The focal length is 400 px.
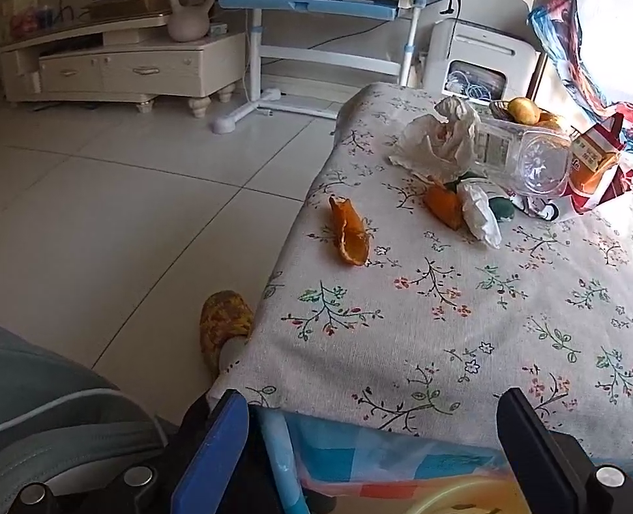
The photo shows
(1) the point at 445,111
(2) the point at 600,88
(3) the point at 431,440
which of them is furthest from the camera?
(2) the point at 600,88

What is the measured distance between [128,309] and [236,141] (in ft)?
2.527

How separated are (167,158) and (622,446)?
135.2 centimetres

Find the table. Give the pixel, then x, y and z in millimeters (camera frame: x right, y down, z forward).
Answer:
(503, 324), at (120, 42, 236)

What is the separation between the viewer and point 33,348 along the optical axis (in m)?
0.394

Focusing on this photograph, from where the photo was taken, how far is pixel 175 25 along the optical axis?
1.286 metres

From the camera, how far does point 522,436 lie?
86 mm

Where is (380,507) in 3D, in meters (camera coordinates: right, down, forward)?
(0.086, 0.372, 0.510)

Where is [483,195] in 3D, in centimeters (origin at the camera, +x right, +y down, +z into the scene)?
(13.0, -5.1, 29.7)

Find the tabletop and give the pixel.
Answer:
(536,324)

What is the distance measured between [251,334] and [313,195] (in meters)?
0.147

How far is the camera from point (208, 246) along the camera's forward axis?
0.938 meters

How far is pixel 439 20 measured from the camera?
111.6cm

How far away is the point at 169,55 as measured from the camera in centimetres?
133.4

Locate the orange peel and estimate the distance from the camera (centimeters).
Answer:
(350,240), 27.0 centimeters

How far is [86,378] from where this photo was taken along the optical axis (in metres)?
0.427

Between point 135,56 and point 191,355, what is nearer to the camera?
point 191,355

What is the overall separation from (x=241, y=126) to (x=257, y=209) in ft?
1.788

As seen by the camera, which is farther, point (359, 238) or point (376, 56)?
point (376, 56)

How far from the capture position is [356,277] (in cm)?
26.2
